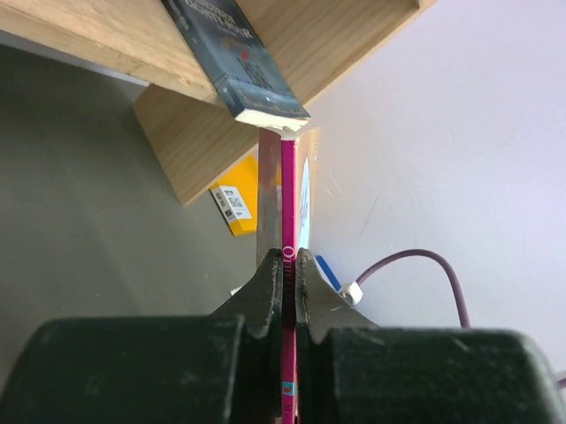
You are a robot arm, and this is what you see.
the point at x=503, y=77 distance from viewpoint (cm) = 65
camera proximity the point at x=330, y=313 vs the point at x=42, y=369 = point at x=42, y=369
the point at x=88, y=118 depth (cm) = 48
